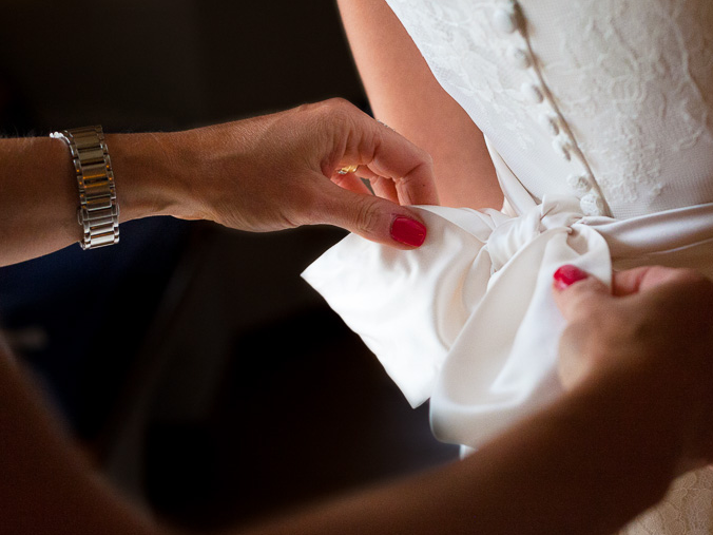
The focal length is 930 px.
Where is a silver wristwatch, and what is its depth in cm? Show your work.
Location: (93, 185)
Endpoints: (83, 128), (104, 245)
Size in the image = sqrt((104 - 83)**2 + (245 - 128)**2) = 119 px
Real size ~ 6.1 cm
Distance = focal length * real size / size in the image = 930 * 6.1 / 119 = 47.7 cm
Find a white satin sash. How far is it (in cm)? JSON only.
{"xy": [509, 267], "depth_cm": 42.7}
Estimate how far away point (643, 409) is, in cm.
34.3
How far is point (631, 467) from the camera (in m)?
0.34
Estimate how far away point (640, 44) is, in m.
0.39
